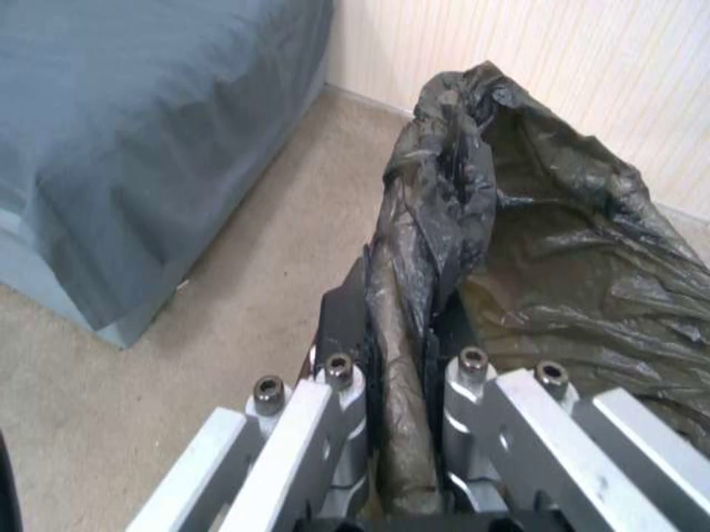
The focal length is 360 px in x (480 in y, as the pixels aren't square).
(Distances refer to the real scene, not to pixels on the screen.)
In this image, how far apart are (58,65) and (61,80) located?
0.03 m

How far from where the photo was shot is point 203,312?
2.056ft

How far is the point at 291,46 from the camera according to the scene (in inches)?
26.79

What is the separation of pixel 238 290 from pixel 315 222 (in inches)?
7.89

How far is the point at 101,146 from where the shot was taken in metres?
0.36

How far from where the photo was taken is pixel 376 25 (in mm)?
947

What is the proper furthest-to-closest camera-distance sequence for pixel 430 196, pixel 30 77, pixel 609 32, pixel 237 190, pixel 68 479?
pixel 609 32 > pixel 237 190 > pixel 68 479 > pixel 30 77 > pixel 430 196

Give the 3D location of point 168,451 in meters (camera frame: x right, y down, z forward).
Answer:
(-0.261, 0.189, 0.507)

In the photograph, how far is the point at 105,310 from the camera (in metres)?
0.43

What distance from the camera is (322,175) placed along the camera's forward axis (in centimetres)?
86.2

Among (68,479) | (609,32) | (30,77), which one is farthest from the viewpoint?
(609,32)

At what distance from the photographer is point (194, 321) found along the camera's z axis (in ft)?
2.02

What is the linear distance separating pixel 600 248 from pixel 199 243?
499 mm

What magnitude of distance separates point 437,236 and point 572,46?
913 millimetres

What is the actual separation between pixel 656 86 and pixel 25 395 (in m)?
1.26

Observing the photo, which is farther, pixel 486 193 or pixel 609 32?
pixel 609 32

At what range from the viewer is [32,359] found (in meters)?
0.54

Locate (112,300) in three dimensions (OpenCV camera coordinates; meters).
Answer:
(-0.288, 0.025, 0.427)

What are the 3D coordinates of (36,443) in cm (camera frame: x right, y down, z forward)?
(-43.3, 17.5, 48.9)

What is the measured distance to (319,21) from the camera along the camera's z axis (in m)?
0.81

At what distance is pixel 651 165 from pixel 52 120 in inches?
45.92

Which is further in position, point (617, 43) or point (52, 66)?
point (617, 43)

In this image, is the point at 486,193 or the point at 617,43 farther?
the point at 617,43
